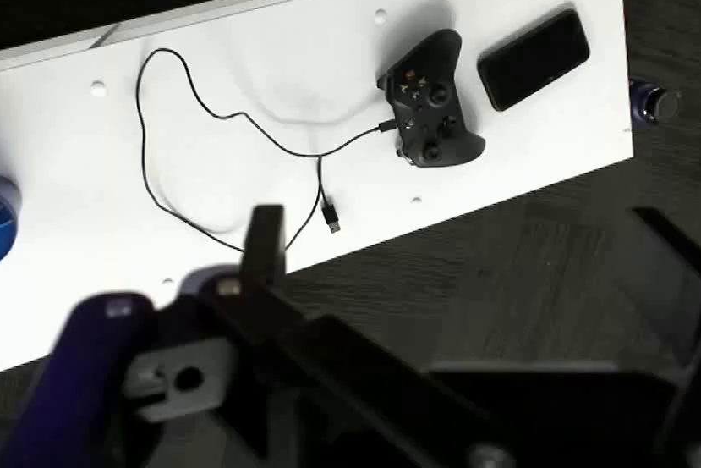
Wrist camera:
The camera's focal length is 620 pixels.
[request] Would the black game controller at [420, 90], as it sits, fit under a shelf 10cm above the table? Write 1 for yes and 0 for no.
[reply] 1
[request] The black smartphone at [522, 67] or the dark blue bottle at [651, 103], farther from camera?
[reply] the dark blue bottle
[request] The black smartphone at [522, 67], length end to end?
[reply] 14.0cm
